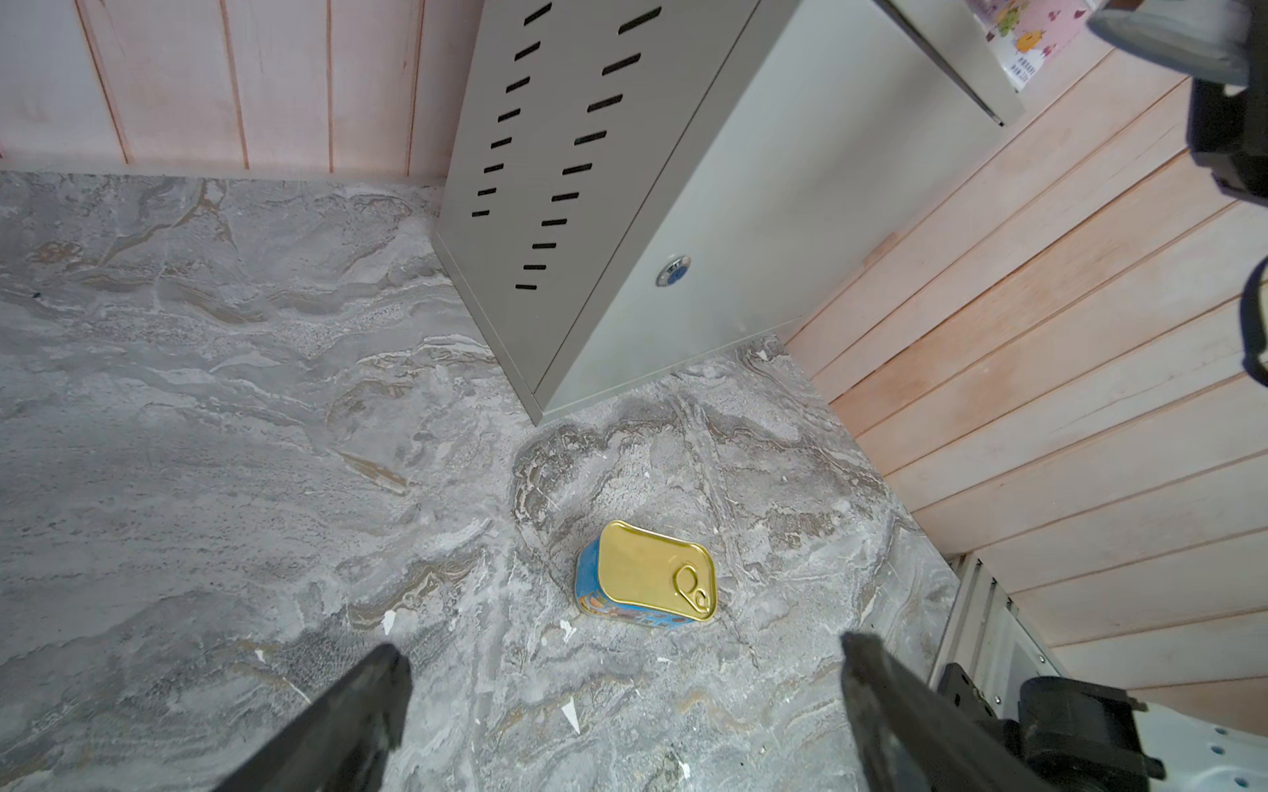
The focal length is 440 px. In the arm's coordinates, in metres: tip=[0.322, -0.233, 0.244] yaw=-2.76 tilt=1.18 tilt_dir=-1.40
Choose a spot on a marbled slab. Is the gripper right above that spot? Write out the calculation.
Marbled slab: at (279, 466)
Going straight down, the gripper lands at: (437, 742)
Gap right in the picture ≈ -0.131 m
Gap up in the picture ≈ 0.135 m
Picture right, in the arm's axes = (cos(yaw), sin(yaw)) = (cos(-2.76), sin(-2.76)) = (-0.928, -0.372)
Picture up, in the arm's axes = (-sin(yaw), cos(yaw)) = (0.372, -0.928)
Move = gap right · picture right + gap up · picture up = -0.131 · (-0.928, -0.372) + 0.135 · (0.372, -0.928) = (0.172, -0.077) m
Target = tip + move = (0.322, -0.233) + (0.172, -0.077) = (0.494, -0.310) m
Length of the move = √(0.172² + (-0.077)²) = 0.188 m
Lined up (within 0.02 m)? 0.188 ≥ 0.02, so no
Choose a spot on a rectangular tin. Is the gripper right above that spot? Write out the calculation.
Rectangular tin: at (644, 575)
Going straight down, the gripper lands at: (437, 742)
Gap right in the picture ≈ 0.115 m
Gap up in the picture ≈ 0.091 m
Picture right, in the arm's axes = (cos(yaw), sin(yaw)) = (cos(-2.76), sin(-2.76)) = (-0.928, -0.372)
Picture up, in the arm's axes = (-sin(yaw), cos(yaw)) = (0.372, -0.928)
Move = gap right · picture right + gap up · picture up = 0.115 · (-0.928, -0.372) + 0.091 · (0.372, -0.928) = (-0.073, -0.127) m
Target = tip + move = (0.322, -0.233) + (-0.073, -0.127) = (0.249, -0.360) m
Length of the move = √((-0.073)² + (-0.127)²) = 0.146 m
Lined up (within 0.02 m)? 0.146 ≥ 0.02, so no
